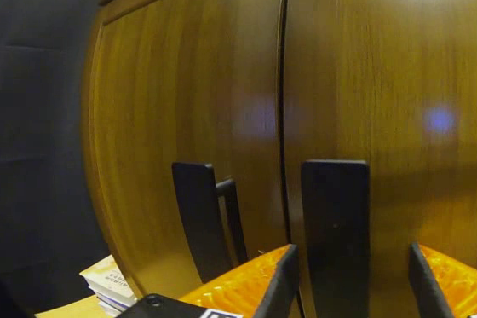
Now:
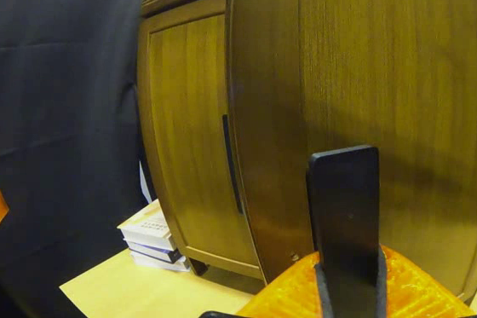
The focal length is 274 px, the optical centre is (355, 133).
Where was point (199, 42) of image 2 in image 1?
[157, 30]
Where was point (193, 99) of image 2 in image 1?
[141, 126]
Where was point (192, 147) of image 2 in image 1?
[143, 205]
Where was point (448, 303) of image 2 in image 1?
on the gripper
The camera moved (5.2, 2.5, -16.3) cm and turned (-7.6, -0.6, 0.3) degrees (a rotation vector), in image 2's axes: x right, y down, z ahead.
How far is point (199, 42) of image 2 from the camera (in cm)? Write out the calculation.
In image 1: (157, 30)
Lens distortion: too large to triangulate
Depth by eye ≈ 32.3 cm
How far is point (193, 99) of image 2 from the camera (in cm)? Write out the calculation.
In image 1: (141, 126)
Lens distortion: too large to triangulate
Depth by eye ≈ 34.4 cm
